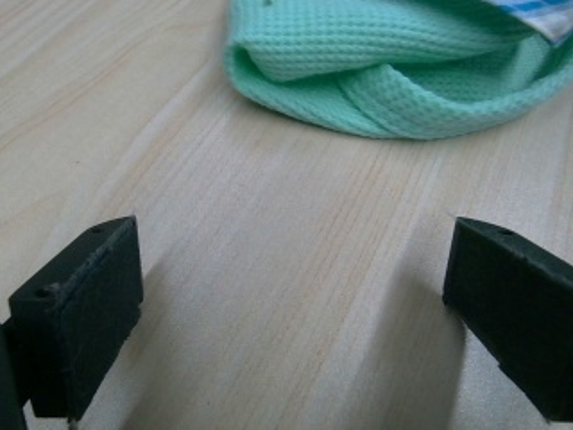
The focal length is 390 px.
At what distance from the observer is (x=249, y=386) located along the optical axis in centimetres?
9.3

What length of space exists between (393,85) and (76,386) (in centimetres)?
11.4

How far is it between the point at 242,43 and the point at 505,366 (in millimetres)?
109

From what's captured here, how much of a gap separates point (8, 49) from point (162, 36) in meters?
0.059

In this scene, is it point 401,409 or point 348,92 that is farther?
point 348,92

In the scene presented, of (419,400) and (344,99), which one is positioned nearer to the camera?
(419,400)

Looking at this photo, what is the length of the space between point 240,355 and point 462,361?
5.5 centimetres

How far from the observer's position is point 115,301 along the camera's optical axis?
74 mm

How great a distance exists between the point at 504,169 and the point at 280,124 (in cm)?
7.3

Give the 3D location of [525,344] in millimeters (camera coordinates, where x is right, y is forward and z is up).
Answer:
(43, 73, -23)

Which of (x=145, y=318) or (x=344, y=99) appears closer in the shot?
(x=145, y=318)

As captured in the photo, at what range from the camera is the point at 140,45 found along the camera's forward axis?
14.6cm

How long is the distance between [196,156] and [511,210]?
0.321ft

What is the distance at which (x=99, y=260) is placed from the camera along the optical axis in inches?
2.71

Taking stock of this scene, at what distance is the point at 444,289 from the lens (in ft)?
0.345

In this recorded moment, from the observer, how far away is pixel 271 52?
0.391 ft

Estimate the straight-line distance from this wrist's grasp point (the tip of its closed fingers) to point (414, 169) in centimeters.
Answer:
4.6

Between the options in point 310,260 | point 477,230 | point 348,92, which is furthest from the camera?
point 348,92

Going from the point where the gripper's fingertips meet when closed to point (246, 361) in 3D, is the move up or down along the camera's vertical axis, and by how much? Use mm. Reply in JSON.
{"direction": "down", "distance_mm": 28}

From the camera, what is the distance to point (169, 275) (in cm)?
10.4

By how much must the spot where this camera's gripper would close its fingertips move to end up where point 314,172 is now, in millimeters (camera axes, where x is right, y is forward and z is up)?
(7, 9, 21)

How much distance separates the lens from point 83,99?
13.1 cm

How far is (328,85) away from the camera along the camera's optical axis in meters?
0.133

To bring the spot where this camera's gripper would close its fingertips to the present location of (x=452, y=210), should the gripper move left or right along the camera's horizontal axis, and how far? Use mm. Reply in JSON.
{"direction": "right", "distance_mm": 48}

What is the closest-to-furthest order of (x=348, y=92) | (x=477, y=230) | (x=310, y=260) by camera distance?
(x=477, y=230) < (x=310, y=260) < (x=348, y=92)

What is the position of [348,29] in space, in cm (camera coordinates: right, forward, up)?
(1.8, 11.5, 5.5)

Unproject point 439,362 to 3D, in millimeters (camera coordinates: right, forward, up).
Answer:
(38, 99, -37)
